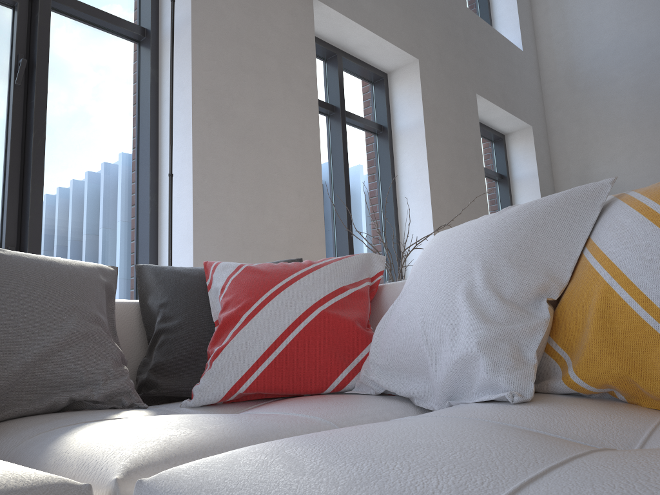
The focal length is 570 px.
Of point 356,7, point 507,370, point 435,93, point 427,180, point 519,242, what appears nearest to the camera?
point 507,370

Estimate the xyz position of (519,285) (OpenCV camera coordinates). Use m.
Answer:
(0.34, 0.07, 1.01)

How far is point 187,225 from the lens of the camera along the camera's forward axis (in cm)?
300

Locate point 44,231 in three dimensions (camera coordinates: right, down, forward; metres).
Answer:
(-1.43, -0.08, 2.87)

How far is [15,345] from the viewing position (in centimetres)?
118

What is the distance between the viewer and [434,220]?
4.71 m

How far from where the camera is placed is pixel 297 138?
3.66 meters

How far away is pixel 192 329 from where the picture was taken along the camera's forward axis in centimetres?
154

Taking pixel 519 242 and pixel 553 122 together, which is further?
pixel 553 122

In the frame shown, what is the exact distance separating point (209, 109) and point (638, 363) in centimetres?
275

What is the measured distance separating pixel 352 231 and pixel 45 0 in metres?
2.64

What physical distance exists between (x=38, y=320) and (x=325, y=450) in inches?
35.4

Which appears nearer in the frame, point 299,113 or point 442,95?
point 299,113

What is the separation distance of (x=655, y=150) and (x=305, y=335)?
6.06m

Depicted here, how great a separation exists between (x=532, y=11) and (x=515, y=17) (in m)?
0.52

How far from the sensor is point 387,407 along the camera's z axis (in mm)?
1114

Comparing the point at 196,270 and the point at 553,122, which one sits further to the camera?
the point at 553,122

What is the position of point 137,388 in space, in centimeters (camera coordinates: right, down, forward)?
(-50, 37, 149)

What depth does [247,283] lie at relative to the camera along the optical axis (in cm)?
147

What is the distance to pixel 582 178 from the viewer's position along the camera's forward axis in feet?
21.7

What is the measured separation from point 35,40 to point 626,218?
2950mm

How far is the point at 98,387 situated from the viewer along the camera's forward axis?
1261mm

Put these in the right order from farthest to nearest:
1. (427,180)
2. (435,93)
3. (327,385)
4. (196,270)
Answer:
(435,93) → (427,180) → (196,270) → (327,385)
